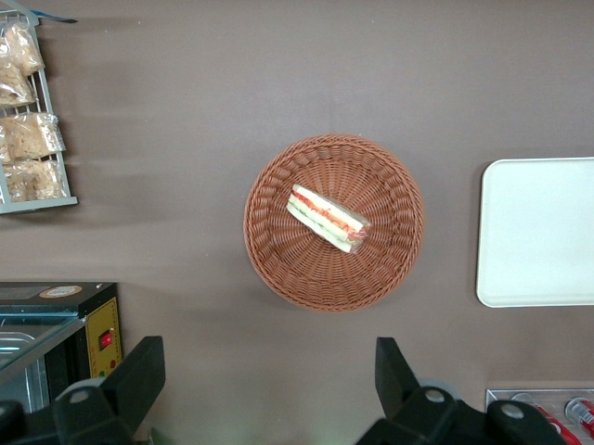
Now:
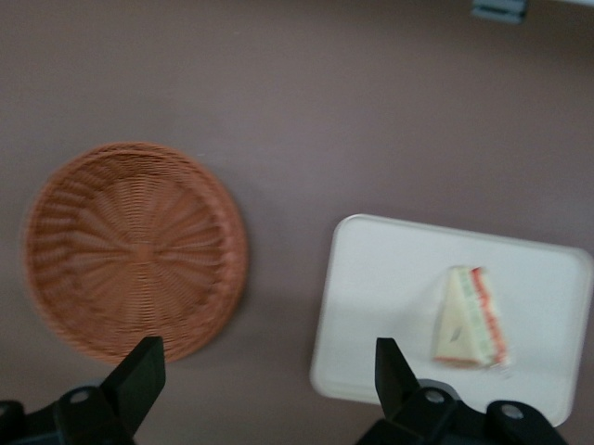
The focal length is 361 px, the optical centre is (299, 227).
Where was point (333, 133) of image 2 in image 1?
[470, 93]
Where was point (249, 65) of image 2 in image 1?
[389, 47]
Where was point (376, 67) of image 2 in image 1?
[501, 25]
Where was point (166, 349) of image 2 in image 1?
[366, 295]
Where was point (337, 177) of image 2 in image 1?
[478, 131]
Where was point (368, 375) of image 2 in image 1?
[522, 287]
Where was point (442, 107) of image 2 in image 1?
[565, 48]
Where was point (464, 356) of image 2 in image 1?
out of view
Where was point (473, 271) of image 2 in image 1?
out of view
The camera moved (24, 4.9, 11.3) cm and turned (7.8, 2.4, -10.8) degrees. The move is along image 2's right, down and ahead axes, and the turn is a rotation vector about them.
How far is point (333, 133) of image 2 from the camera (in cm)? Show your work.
Same point in image 1: (470, 93)
Lens distortion: small
Without the rotation = (470, 93) rotated by (-7.8, -2.4, 10.8) degrees = (463, 179)
Shift in x = 463 - 333 = 130 px
Pixels from centre = 463 - 299 = 164 px
Depth = (focal length · move right - pixels from centre · move ahead) / shift = (361 · 24 - 164 · 11.3) / 130 = (8664 - 1853.2) / 130 = 6810.8 / 130 = 52.4 cm
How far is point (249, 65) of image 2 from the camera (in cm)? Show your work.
Same point in image 1: (389, 47)
Lens distortion: small
Without the rotation = (389, 47) rotated by (-7.8, -2.4, 10.8) degrees = (395, 123)
Shift in x = 395 - 249 = 146 px
Pixels from centre = 395 - 299 = 96 px
Depth = (focal length · move right - pixels from centre · move ahead) / shift = (361 · 24 - 96 · 11.3) / 146 = (8664 - 1084.8) / 146 = 7579.2 / 146 = 51.9 cm
